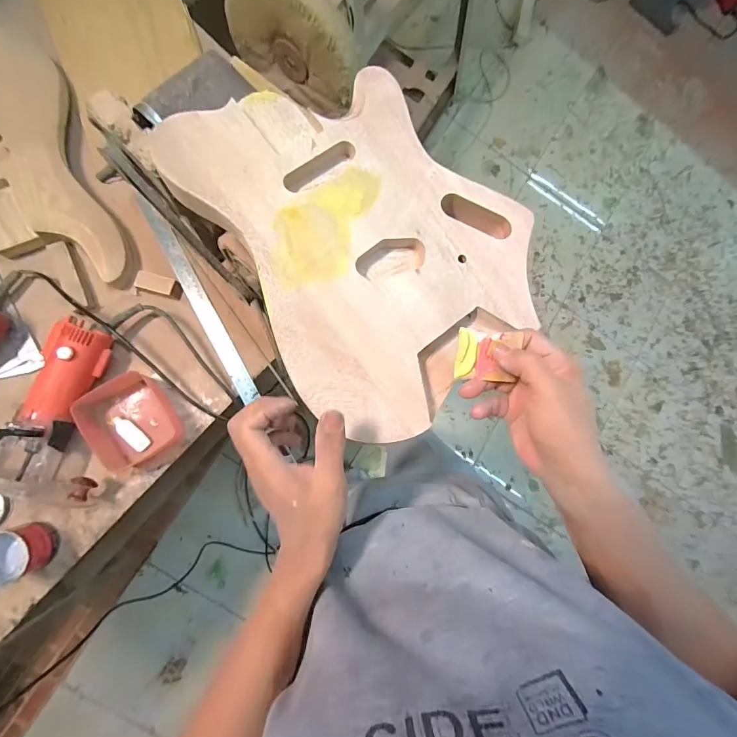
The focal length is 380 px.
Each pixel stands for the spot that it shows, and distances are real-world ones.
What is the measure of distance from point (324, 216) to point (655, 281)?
1695 mm

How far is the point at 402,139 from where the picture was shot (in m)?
0.39

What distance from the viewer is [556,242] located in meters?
1.50

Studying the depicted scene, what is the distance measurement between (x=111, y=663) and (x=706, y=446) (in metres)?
2.25

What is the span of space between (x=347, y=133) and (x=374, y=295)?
0.17 m

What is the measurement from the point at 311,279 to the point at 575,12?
2.14 metres

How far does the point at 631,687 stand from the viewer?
0.18 m

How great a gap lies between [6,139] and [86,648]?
1302mm

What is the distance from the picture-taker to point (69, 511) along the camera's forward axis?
573 mm

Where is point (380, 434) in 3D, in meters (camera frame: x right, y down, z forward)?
(0.011, 0.061, 0.351)

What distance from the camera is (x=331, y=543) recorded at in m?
0.32

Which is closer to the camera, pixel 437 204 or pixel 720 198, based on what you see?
pixel 437 204

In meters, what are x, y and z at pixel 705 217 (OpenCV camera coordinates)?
(1.434, -0.643, 1.594)

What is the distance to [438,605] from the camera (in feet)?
0.91

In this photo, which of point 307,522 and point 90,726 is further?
point 90,726

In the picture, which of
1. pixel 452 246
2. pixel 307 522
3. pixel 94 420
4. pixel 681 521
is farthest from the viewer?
pixel 681 521

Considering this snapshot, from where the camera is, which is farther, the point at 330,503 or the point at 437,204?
the point at 437,204

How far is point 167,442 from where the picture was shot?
0.60m

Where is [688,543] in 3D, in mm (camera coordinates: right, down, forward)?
(1294, 710, 1512)

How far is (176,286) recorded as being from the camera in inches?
24.96

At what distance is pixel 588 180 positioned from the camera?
5.075ft

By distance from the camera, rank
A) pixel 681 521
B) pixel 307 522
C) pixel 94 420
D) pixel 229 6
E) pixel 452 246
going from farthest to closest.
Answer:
pixel 681 521 > pixel 229 6 > pixel 94 420 > pixel 452 246 > pixel 307 522

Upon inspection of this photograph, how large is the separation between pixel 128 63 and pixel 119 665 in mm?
1534
